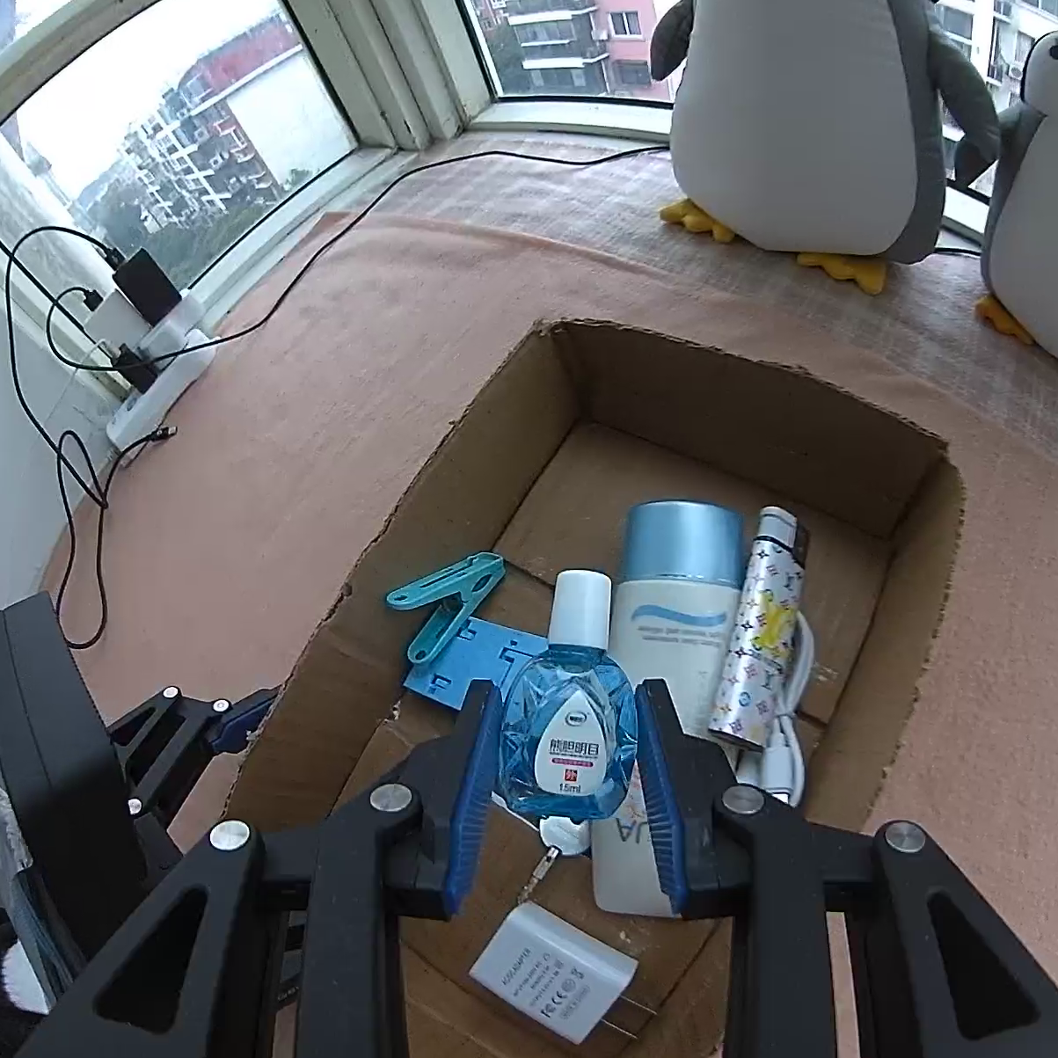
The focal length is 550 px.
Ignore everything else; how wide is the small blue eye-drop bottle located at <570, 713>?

1.0 inches

